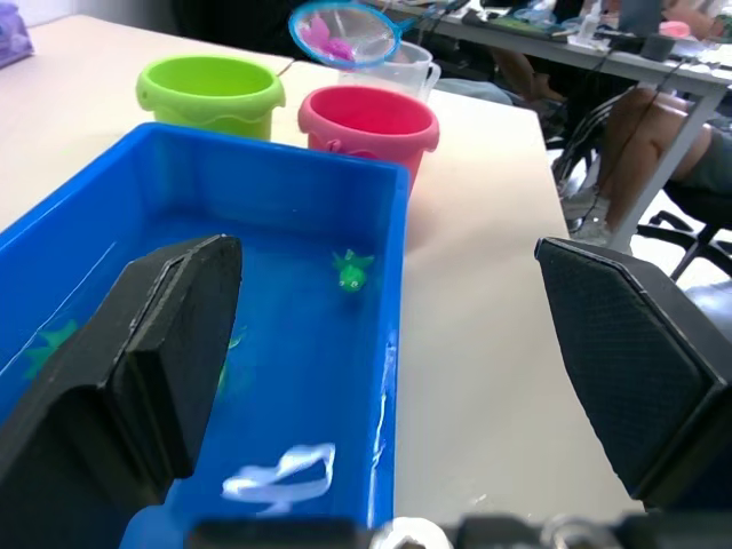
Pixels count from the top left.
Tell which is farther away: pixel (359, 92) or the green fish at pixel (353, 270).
Pixel (359, 92)

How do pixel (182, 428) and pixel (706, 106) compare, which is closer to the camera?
Pixel (182, 428)

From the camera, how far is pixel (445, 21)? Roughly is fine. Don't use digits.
Forty-five inches

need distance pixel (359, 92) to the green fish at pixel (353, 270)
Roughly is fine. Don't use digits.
Eight inches

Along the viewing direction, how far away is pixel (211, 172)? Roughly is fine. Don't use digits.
Thirteen inches

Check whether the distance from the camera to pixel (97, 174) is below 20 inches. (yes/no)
Yes

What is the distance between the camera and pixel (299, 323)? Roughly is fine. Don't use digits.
Eleven inches

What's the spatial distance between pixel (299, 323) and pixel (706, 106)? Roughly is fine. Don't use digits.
Forty-eight inches

